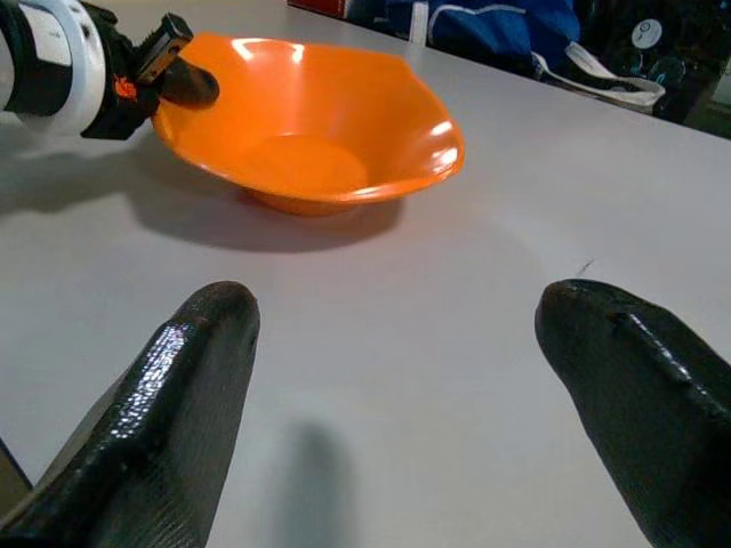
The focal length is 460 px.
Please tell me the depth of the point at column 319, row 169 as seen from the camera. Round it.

13 in

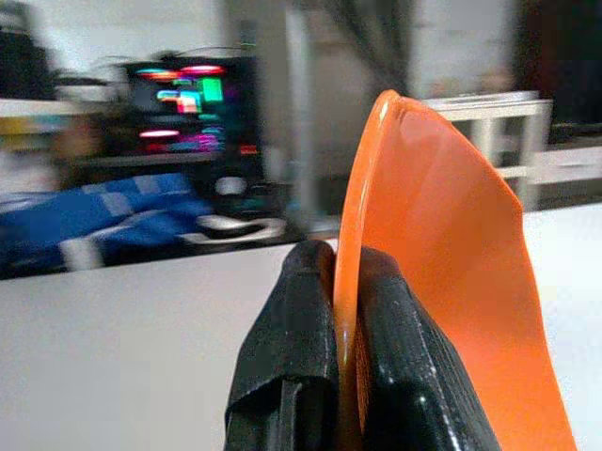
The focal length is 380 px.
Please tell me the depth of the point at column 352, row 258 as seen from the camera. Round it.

3 in

